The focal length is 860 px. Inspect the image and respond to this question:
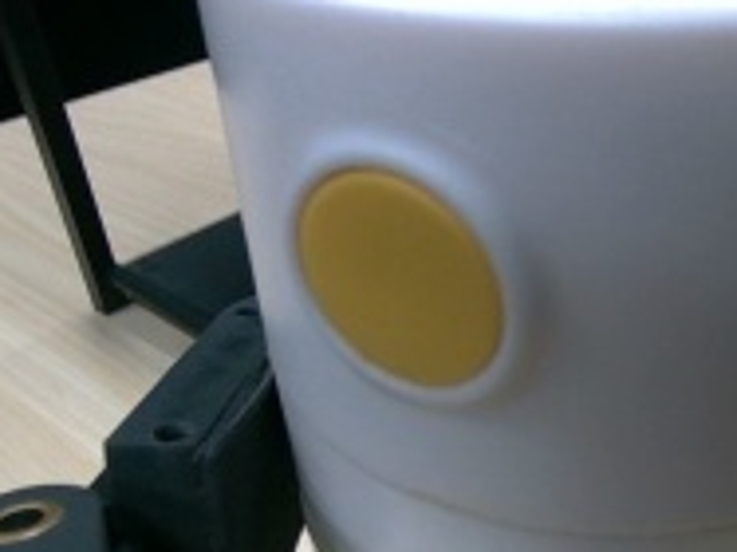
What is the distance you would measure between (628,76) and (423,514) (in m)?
0.04

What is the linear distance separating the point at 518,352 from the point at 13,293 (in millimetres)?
321

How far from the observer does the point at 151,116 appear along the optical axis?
0.48 metres

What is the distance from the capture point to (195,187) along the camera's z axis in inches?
16.04

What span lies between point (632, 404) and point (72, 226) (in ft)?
0.86

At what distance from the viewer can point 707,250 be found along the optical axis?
4.4 centimetres

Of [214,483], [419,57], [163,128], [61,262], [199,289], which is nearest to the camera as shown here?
[419,57]

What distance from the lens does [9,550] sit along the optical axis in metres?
0.07

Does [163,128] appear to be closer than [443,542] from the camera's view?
No

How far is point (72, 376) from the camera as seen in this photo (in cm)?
29.4

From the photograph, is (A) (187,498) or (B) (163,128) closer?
(A) (187,498)

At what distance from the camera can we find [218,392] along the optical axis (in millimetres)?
79

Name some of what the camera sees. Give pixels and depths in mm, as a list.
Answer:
- jar [616, 207]: 43 mm

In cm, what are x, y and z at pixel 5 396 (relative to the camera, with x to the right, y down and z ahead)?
(-11.2, 3.8, 28.9)

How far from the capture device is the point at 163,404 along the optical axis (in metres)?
0.08

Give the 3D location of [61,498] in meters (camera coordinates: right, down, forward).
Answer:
(-0.024, 0.018, 0.073)

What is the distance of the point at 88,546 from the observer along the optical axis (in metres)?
0.07

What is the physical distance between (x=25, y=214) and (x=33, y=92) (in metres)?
0.15
